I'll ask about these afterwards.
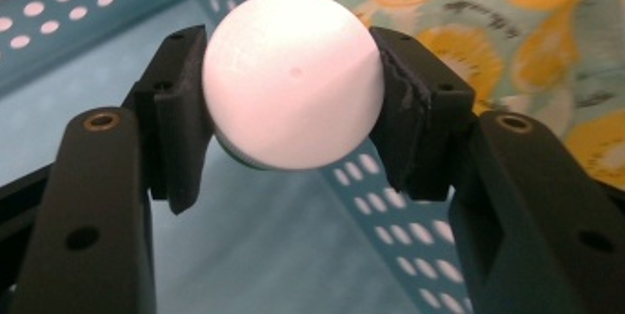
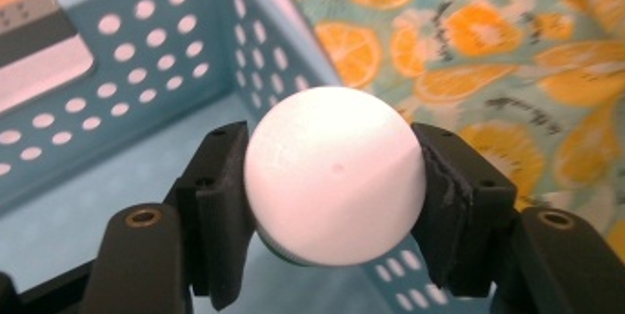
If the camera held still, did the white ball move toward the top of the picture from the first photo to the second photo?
No

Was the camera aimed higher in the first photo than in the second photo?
No

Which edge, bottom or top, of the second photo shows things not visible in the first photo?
Top

